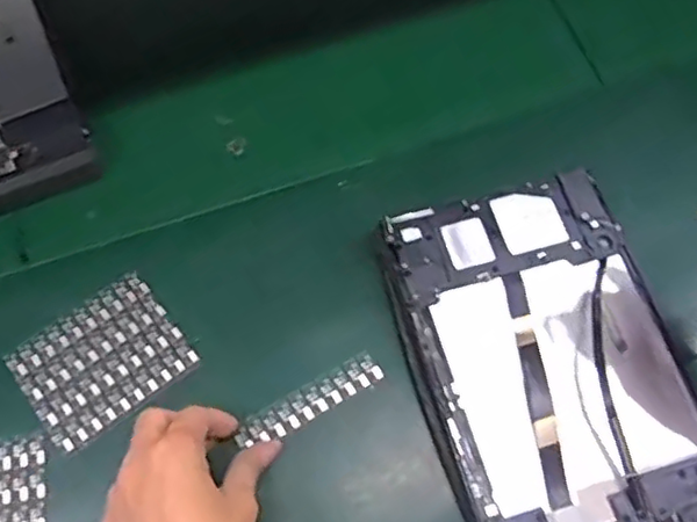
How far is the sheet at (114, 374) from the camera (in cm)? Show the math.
Edge pixels: (33, 409), (169, 314)
True size: about 10.9 cm
Size in the image = sqrt((169 - 33)^2 + (409 - 314)^2) = 166 px
Focal length: about 710 px
Depth = focal length * true size / size in the image = 710 * 10.9 / 166 = 46.6 cm
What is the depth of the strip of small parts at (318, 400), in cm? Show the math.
Edge pixels: (236, 444), (377, 363)
True size: about 10.4 cm
Size in the image = sqrt((377 - 236)^2 + (444 - 363)^2) = 163 px
Depth = focal length * true size / size in the image = 710 * 10.4 / 163 = 45.3 cm
